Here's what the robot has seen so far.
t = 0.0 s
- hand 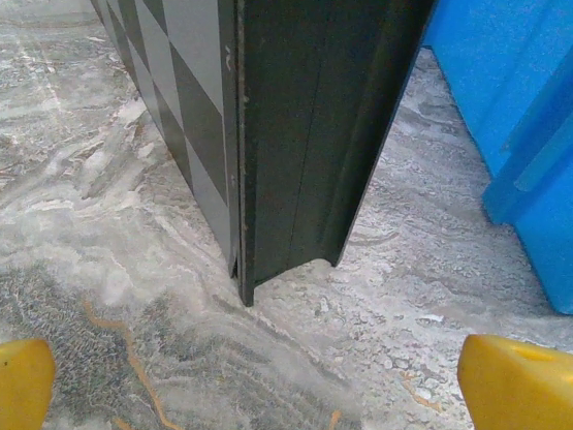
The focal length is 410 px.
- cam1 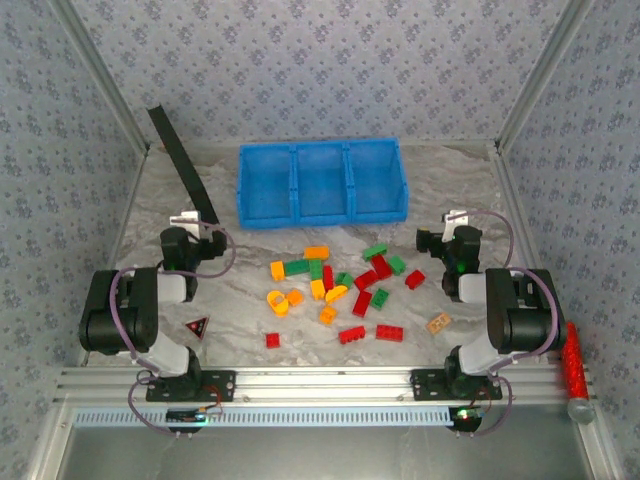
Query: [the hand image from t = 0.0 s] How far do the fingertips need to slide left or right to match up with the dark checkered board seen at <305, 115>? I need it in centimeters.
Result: right: 1.2
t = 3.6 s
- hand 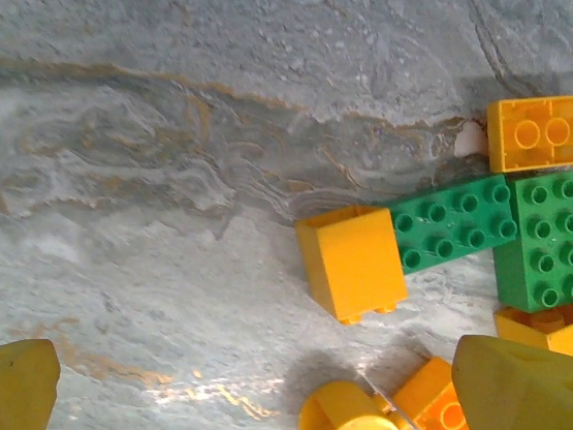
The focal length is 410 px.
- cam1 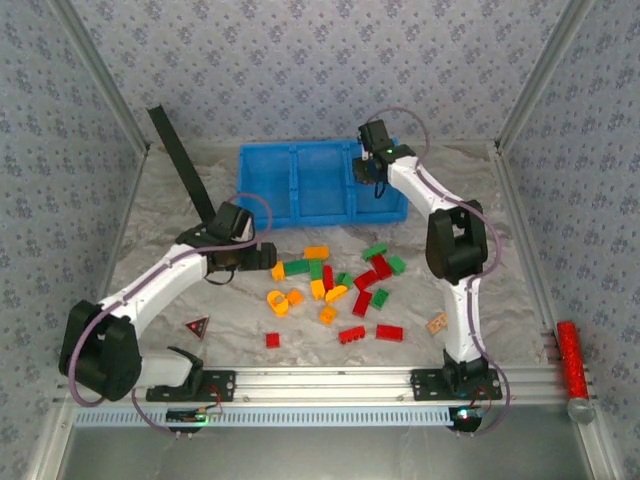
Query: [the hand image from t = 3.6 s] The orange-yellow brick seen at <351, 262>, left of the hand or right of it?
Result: right
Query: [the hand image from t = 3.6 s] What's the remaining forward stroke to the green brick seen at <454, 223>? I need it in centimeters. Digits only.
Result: 9.1
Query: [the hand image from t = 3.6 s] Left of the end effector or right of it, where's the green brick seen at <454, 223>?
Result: right
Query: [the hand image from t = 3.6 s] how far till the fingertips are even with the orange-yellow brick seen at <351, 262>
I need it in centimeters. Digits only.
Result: 6.7
